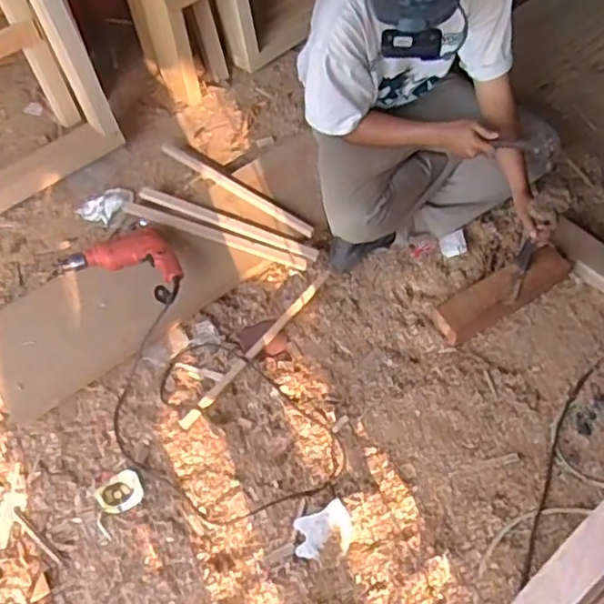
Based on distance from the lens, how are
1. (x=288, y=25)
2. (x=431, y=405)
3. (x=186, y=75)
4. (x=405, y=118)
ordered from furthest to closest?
(x=288, y=25)
(x=186, y=75)
(x=405, y=118)
(x=431, y=405)

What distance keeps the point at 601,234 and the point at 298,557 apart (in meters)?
1.113

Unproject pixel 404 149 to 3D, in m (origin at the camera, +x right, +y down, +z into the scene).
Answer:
(0.249, -0.371, 1.570)

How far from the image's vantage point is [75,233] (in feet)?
5.558

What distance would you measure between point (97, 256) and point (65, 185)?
332mm

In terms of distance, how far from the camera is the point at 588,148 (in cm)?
188.5

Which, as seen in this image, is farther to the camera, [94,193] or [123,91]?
[123,91]

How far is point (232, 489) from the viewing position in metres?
1.376

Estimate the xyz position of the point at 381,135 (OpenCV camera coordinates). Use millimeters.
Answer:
(191, -399, 1547)

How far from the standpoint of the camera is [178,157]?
1783mm

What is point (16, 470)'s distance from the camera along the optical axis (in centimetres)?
138.9

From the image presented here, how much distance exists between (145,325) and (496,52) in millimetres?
1018

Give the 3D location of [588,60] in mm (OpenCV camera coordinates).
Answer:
(895, -755, 2014)

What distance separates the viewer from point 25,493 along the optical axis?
1368 mm

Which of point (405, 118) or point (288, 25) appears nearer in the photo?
point (405, 118)

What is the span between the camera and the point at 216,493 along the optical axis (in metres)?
1.376

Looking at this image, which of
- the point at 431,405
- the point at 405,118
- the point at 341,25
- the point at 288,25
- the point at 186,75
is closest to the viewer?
the point at 341,25

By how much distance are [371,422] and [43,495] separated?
0.722 meters

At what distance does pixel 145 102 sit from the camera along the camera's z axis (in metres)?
1.942

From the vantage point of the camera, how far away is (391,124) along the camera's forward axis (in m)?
1.563

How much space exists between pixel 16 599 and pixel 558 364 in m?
1.259

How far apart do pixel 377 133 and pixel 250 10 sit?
60.4cm

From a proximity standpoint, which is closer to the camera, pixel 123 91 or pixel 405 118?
pixel 405 118
